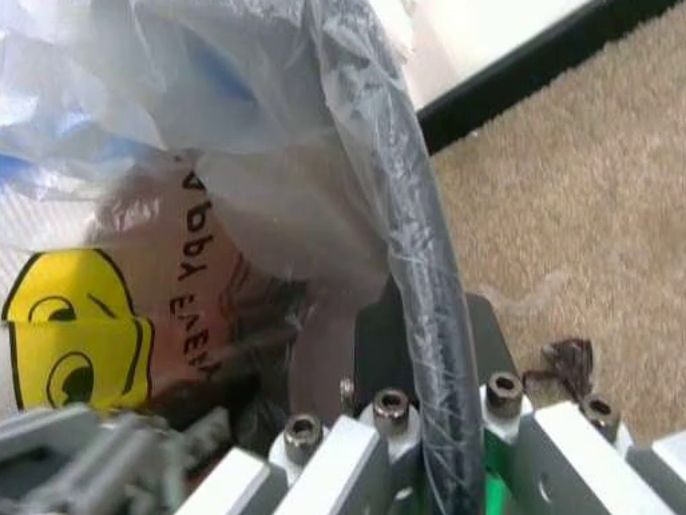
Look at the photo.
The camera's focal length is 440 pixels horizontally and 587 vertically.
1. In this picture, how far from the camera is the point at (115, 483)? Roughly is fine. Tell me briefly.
About 0.11 metres.
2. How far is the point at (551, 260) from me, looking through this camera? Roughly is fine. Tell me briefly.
0.39 metres or so.
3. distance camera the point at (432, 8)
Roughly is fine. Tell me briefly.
It's roughly 0.40 metres from the lens.
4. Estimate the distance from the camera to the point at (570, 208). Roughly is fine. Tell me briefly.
Around 0.41 metres.
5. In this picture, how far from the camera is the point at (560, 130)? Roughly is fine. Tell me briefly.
0.44 metres or so.
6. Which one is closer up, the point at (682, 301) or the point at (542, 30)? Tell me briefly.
The point at (682, 301) is closer to the camera.
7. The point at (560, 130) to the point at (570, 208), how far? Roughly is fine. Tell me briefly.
Roughly 0.07 metres in a straight line.
